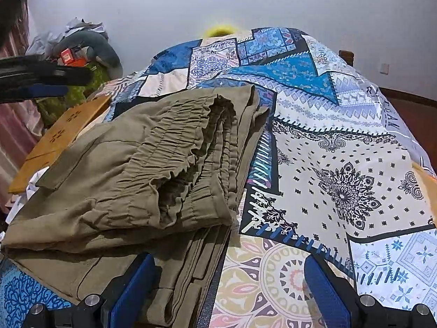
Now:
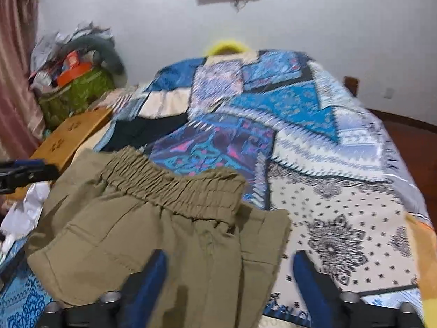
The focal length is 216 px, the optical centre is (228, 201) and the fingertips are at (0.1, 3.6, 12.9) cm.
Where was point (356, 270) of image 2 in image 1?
[370, 214]
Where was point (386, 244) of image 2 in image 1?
[397, 188]
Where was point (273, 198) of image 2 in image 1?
[278, 147]
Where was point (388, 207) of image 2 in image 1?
[394, 154]
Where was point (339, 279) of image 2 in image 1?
[355, 224]
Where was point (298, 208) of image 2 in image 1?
[304, 157]
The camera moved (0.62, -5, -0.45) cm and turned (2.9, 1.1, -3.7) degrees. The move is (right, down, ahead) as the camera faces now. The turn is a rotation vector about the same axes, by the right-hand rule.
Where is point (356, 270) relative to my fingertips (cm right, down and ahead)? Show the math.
Same point in image 1: (370, 214)
Lens distortion: too large to triangulate
Estimated depth ≈ 23.4 cm
Right of the camera ≈ 16.6 cm
Down from the camera ≈ 9.0 cm
From the fingertips = (right, down, depth) − fingertips = (16.6, 9.0, 23.4) − (0.1, 3.6, 12.9) = (16.5, 5.4, 10.5) cm
If I closed now, would that point be between the fingertips? no
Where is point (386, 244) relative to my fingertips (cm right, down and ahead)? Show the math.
Same point in image 1: (397, 188)
Lens distortion: too large to triangulate
Estimated depth ≈ 23.4 cm
Right of the camera ≈ 21.8 cm
Down from the camera ≈ 5.9 cm
From the fingertips = (right, down, depth) − fingertips = (21.8, 5.9, 23.4) − (0.1, 3.6, 12.9) = (21.7, 2.3, 10.5) cm
If I closed now, would that point be between the fingertips? no
